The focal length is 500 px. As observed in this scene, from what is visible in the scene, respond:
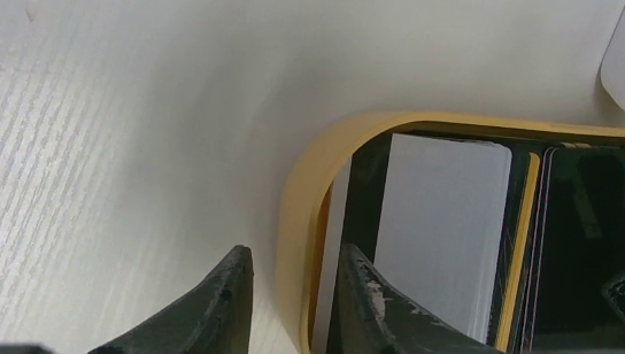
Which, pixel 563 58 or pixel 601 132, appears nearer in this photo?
pixel 601 132

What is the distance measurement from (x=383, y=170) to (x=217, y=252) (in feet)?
0.218

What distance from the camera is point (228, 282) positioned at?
0.352 ft

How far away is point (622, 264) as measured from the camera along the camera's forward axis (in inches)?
7.53

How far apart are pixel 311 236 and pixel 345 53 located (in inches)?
2.86

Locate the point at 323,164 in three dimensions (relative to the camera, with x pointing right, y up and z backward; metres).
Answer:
(0.003, 0.004, -0.155)

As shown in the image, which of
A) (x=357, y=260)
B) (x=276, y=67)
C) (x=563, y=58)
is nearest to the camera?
(x=357, y=260)

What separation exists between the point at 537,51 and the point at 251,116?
0.412ft

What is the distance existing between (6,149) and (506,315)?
17.7 cm

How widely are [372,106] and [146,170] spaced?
3.42 inches

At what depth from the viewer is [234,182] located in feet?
0.586

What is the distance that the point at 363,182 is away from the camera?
17.3 centimetres

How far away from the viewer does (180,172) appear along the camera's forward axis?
0.172 metres

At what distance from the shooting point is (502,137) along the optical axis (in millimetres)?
173

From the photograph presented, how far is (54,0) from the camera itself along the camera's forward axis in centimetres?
15.3

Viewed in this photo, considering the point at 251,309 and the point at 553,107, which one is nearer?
the point at 251,309

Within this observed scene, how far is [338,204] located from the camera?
17.5 cm

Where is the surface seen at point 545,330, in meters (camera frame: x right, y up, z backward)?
(0.086, -0.057, -0.183)

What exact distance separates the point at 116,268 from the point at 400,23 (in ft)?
0.449

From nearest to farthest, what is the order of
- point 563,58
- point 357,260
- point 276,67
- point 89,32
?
point 357,260
point 89,32
point 276,67
point 563,58

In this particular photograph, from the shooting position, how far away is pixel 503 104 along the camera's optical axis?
0.211 meters

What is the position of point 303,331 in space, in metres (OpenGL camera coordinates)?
(-0.003, -0.048, -0.152)

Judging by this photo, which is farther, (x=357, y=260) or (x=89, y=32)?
(x=89, y=32)
